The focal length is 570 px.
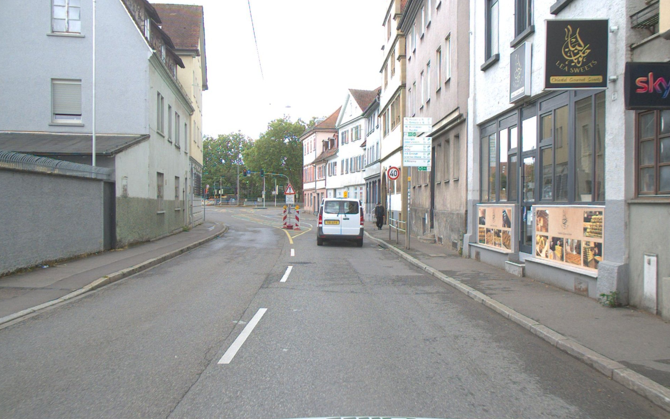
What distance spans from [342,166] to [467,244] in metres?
48.6

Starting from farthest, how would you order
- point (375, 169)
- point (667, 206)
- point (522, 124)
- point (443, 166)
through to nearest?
point (375, 169), point (443, 166), point (522, 124), point (667, 206)

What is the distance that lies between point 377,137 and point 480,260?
105 feet

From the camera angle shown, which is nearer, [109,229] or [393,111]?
[109,229]

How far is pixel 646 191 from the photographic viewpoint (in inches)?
317

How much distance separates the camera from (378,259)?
17905 mm

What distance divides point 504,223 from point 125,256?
10860 mm

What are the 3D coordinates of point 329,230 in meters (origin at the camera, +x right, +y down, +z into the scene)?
(-0.22, 0.77, 21.95)

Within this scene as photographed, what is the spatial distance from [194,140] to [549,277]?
101ft

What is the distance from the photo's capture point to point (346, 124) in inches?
2479

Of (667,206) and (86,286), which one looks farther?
(86,286)

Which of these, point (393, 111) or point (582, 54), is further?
point (393, 111)

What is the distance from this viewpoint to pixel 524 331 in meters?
7.44

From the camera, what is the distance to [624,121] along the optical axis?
8.35m

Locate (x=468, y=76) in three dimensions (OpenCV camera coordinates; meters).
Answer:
(4.14, -3.94, 17.56)

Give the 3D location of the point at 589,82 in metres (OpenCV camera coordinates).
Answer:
(3.57, -1.70, 7.91)

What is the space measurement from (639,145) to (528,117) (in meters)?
4.65

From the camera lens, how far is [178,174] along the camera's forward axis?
30.7m

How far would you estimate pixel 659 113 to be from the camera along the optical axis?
25.3 ft

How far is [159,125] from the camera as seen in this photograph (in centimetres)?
2480

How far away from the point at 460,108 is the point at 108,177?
446 inches

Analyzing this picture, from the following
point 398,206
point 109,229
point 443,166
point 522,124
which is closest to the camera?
point 522,124

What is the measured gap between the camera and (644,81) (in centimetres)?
699
